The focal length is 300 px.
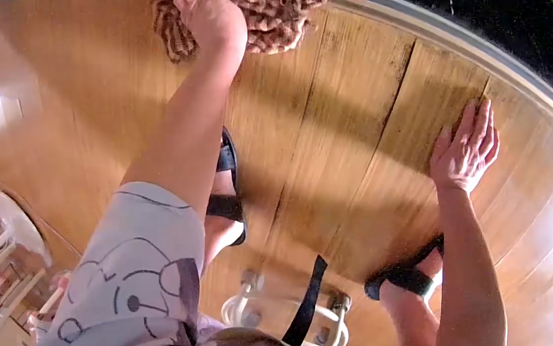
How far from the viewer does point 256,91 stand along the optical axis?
46.3 cm

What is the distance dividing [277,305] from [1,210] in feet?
4.453

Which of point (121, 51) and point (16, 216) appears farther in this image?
point (16, 216)

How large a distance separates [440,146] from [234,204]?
0.363 meters

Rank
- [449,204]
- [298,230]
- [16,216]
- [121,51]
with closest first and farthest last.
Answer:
[449,204] < [121,51] < [298,230] < [16,216]

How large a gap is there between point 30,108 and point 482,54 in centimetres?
102.5

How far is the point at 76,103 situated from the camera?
56.7cm

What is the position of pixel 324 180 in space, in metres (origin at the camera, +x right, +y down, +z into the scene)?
(0.084, 0.013, 0.521)

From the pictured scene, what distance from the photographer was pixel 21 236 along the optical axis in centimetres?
105.3

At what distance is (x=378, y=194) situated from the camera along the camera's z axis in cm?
51.0

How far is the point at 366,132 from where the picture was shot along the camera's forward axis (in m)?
0.453

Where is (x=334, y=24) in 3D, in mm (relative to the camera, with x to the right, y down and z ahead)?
(85, -201, 374)

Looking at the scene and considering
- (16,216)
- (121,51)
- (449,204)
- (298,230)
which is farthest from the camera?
(16,216)

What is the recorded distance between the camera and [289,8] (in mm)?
366

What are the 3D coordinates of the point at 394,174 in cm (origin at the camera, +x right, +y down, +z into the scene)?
(19.9, 0.0, 48.2)

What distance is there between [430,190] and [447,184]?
7.4 cm

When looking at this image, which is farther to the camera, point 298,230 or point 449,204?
point 298,230

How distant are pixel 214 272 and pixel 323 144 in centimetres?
47.4

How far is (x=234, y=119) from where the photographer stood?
498 mm

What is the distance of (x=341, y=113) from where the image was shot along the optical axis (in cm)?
44.9

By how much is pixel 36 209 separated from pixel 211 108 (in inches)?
42.91

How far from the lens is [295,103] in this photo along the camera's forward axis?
0.459m
